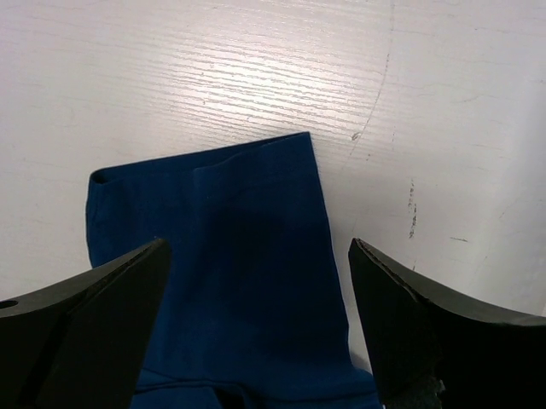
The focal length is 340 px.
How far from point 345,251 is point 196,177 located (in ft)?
0.354

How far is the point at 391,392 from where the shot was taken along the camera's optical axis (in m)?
0.099

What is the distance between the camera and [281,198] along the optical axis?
21.3cm

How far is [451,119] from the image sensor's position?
19.9cm

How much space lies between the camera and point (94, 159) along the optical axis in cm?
21.6

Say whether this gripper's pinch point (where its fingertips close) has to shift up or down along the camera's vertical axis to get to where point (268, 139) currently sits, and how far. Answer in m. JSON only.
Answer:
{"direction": "up", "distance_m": 0.060}

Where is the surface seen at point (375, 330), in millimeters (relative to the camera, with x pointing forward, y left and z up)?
(113, -35, -41)

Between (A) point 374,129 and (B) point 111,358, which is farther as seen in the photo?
(A) point 374,129

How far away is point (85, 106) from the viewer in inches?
8.20

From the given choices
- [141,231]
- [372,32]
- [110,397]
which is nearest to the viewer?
[110,397]

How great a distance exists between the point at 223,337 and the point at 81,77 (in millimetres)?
194

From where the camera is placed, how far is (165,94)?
0.670 ft

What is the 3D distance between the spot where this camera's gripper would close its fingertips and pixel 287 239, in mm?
71

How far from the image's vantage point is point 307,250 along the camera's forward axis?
0.220 meters

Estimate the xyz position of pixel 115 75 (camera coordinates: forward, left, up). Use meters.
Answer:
(0.203, 0.097, 0.083)

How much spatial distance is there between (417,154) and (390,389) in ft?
0.482

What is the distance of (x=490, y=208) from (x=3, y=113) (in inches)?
12.47

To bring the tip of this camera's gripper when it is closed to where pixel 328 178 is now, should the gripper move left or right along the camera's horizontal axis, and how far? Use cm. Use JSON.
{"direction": "right", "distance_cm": 4.1}

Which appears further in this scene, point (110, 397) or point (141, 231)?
point (141, 231)

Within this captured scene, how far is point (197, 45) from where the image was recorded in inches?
7.77

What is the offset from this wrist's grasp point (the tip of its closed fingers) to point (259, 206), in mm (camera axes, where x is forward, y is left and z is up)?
(66, 2, 18)

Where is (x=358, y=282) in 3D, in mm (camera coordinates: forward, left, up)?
(137, -35, -30)

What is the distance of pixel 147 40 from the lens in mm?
198

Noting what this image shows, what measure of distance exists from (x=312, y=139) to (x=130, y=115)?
115mm

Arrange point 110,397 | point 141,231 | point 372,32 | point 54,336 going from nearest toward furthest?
point 54,336 → point 110,397 → point 372,32 → point 141,231

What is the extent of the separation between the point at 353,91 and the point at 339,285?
0.124m

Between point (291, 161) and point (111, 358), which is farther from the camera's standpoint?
point (291, 161)
